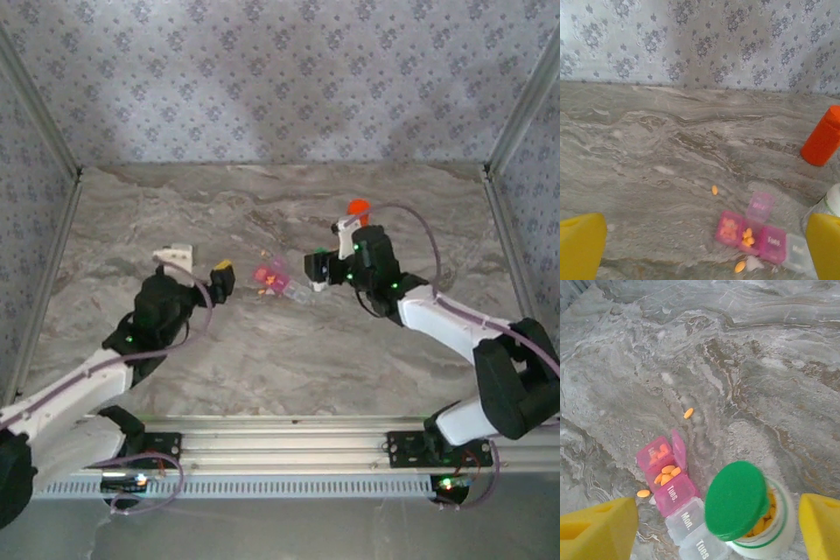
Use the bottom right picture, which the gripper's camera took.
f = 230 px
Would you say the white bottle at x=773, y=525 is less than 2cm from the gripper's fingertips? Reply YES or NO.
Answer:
NO
